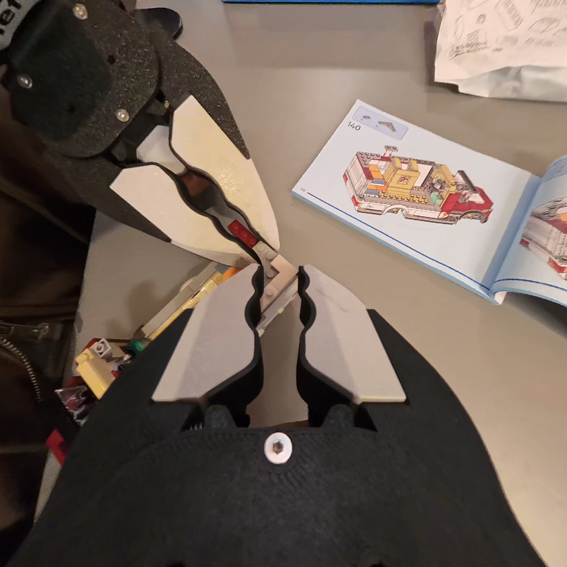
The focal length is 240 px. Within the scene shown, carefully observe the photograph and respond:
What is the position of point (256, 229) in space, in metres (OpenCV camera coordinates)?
(-0.016, -0.032, 0.142)

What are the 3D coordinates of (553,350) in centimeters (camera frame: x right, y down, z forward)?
(20.7, 5.1, 18.2)

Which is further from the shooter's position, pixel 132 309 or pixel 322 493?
pixel 132 309

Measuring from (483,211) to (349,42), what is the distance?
0.243m

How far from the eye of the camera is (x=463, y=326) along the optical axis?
0.624ft

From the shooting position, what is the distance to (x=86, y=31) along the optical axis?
0.358 feet

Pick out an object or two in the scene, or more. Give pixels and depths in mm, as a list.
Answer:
- red plate [242, 228]: 152 mm

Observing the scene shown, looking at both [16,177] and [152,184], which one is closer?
[152,184]

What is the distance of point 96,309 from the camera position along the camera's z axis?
0.208 metres

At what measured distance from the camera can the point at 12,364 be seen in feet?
0.556

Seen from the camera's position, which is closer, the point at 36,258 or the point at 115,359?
the point at 115,359

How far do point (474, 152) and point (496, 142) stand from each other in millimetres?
29

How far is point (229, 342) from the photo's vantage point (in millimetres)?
79

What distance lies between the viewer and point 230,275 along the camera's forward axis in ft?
0.513

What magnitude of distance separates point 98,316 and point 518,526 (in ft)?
0.858

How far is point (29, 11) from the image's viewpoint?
0.338ft

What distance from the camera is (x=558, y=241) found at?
16.3cm

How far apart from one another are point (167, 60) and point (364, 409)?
172 millimetres
